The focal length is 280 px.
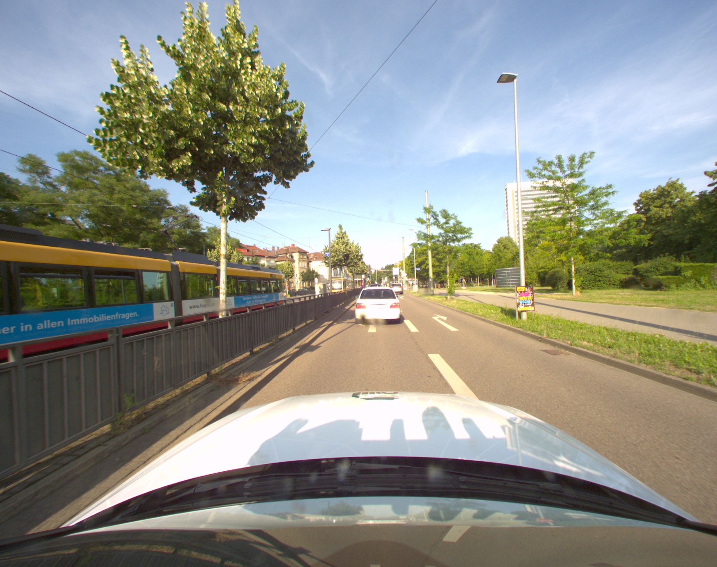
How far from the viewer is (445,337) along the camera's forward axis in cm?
799

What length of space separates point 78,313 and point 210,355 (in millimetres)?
7265

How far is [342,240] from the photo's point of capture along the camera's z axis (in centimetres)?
2496

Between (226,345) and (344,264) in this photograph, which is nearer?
(226,345)

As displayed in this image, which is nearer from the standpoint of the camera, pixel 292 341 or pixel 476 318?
pixel 292 341

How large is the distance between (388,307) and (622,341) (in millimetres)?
6292

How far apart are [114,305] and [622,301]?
67.0ft

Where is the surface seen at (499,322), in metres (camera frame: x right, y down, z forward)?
(5.05, 1.36, 9.85)

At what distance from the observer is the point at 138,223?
29.5 m

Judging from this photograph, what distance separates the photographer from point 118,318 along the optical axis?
977cm

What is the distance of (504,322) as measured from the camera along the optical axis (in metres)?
9.70

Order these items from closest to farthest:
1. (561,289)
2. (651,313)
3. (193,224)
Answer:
(651,313) → (561,289) → (193,224)

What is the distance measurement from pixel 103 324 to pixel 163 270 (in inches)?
127

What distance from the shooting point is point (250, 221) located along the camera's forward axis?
7.39 metres

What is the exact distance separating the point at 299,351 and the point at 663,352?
7.03 m

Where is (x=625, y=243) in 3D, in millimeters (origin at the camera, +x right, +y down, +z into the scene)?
(14952, -2208, 15176)

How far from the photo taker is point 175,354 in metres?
3.60

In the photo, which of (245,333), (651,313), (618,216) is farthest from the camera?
(618,216)

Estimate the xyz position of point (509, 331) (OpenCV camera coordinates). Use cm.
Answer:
(482, 149, 877)

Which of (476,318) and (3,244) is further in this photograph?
(476,318)

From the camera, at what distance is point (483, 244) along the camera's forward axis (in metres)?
58.3

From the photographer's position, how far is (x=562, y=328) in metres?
7.62

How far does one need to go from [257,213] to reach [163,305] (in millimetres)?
7530
